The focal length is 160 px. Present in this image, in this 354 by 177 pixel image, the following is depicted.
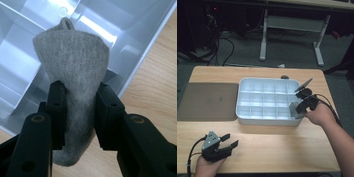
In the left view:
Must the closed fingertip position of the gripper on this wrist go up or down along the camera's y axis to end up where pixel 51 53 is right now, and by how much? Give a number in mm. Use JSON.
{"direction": "up", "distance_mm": 25}

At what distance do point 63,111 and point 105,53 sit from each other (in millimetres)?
38

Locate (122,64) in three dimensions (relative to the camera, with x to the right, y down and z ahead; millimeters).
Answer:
(29, -21, 144)

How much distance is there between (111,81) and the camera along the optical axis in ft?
0.472

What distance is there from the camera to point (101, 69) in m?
0.088

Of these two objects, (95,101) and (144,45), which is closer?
(95,101)

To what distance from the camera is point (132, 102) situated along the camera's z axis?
202 mm

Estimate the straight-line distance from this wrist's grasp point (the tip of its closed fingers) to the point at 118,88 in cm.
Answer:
3.2

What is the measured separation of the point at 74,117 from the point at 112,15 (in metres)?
0.150

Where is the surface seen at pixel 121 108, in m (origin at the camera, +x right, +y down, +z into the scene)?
(0.014, 0.009, 0.075)

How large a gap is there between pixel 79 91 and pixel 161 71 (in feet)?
0.503

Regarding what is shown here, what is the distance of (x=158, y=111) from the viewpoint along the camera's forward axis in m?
0.209

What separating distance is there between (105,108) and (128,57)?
7.8cm

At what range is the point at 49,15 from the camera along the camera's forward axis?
181 millimetres

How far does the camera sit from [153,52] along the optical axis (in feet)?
0.670

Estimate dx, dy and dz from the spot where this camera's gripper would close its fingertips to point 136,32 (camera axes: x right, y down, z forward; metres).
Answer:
(0.053, -0.060, 0.048)

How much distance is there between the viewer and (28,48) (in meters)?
0.178

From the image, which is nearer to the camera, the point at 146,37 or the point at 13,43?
the point at 146,37

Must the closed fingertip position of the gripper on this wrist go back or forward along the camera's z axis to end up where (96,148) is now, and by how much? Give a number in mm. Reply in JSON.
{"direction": "forward", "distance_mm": 84}

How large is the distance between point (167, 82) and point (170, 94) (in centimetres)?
1.5

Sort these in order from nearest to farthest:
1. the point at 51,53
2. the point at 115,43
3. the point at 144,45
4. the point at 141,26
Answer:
the point at 51,53 → the point at 144,45 → the point at 141,26 → the point at 115,43

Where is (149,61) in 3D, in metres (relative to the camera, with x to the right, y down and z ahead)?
(0.071, -0.032, 0.204)

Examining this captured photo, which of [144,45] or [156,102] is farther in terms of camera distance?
[156,102]

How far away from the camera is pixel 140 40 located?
0.459 ft

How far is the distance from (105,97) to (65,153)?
0.039 m

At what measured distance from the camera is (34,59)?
0.180m

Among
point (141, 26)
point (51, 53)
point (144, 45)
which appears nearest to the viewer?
point (51, 53)
